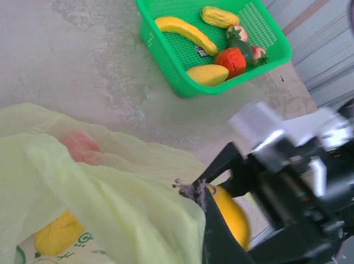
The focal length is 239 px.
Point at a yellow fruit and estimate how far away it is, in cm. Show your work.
Position in the image: (57, 234)
Endpoints: (49, 223), (67, 248)
Size in pixels = √((67 − 49)² + (248 − 223)²) = 31 px
Physical size ≈ 3.6 cm
Distance = focal length × physical size / size in pixels = 239 × 3.6 / 31 = 27.8 cm
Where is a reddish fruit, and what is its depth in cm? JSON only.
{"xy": [80, 145], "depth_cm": 34.2}
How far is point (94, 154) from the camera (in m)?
0.340
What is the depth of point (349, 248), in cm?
57.5
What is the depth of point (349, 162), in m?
0.194
